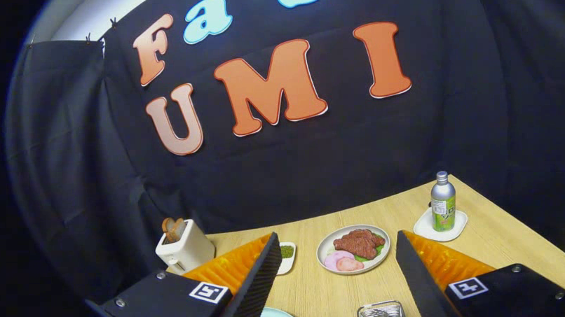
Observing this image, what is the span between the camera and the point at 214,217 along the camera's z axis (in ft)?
3.405

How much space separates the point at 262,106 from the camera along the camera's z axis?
2.707 feet

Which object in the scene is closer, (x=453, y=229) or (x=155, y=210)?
(x=453, y=229)

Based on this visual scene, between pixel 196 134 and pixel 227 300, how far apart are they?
930mm

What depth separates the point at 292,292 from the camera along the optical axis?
473 millimetres

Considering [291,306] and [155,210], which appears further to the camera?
[155,210]

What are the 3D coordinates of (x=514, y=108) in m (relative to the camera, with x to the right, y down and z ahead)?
(0.896, -0.214, 0.536)

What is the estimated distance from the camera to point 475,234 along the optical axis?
0.375m

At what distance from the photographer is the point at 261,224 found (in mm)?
987

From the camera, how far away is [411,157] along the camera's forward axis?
2.504 ft

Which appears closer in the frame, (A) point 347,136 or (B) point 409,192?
(B) point 409,192

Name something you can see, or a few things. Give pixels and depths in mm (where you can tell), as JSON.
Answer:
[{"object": "white toaster", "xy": [184, 248], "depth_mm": 582}, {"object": "white coaster", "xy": [455, 227], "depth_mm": 429}, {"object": "small white dish", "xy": [287, 262]}]

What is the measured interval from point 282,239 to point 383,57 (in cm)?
81.0

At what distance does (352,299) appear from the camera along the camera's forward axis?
0.388m

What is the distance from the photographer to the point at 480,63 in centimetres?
56.5

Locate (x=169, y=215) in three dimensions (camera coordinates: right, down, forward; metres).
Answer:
(-0.614, 0.343, 1.079)

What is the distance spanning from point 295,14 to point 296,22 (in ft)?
0.135

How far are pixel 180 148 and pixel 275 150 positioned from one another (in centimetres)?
44.4
